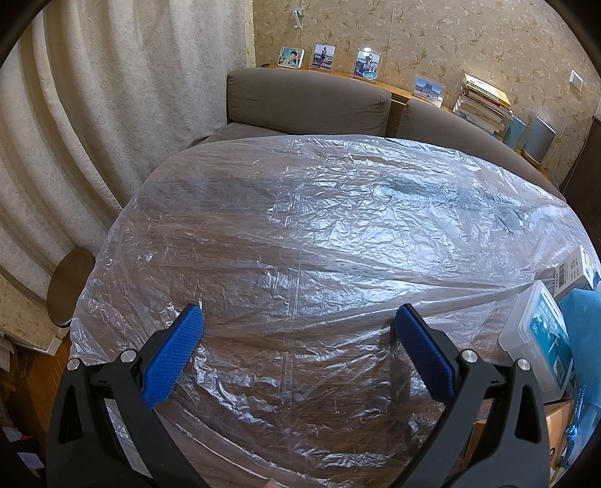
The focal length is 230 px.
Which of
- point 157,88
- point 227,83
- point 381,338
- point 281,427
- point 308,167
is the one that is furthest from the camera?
point 227,83

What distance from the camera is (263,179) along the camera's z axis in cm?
16.4

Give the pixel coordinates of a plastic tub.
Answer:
(537, 342)

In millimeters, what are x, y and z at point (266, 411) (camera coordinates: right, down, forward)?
(-13, 71, 81)

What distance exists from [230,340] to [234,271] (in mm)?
37

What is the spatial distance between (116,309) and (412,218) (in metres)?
0.200

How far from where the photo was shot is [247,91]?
40.35 inches

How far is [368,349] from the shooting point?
0.097 m

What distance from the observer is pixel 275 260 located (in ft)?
0.410

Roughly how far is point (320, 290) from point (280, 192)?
0.076m

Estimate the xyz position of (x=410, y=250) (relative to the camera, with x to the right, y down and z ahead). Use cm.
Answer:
(6.8, 0.3, 12.9)

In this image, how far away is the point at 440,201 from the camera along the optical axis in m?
0.155

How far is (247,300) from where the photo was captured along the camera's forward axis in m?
0.112

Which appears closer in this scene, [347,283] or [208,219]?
[347,283]

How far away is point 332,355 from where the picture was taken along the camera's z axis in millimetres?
96

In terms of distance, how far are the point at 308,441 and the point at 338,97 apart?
1.062 metres

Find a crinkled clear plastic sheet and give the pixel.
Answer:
(301,233)

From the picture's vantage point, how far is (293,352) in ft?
0.318
